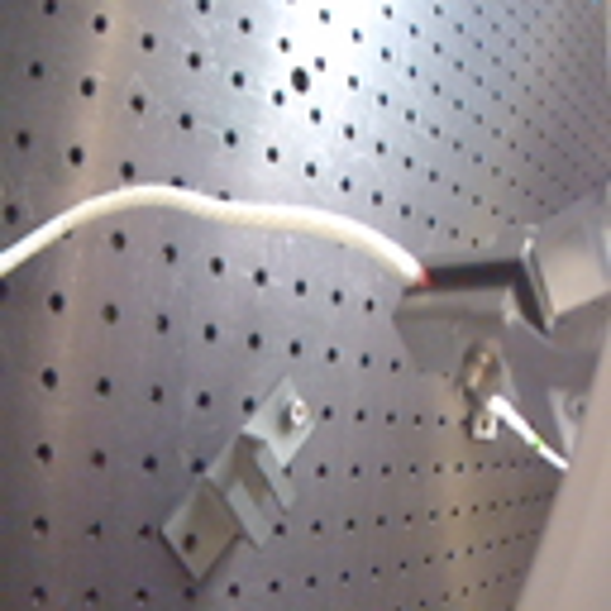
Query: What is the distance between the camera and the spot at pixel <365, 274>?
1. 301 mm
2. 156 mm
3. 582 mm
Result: 1.
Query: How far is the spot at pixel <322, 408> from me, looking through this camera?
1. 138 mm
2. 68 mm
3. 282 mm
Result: 3.
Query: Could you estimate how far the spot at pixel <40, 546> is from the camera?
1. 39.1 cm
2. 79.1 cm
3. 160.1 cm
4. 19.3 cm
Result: 4.
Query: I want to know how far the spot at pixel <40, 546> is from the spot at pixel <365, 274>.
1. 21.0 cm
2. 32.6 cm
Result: 1.
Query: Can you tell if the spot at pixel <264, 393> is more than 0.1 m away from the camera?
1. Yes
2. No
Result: 1.
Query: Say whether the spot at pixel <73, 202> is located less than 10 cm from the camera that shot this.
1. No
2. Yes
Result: 1.
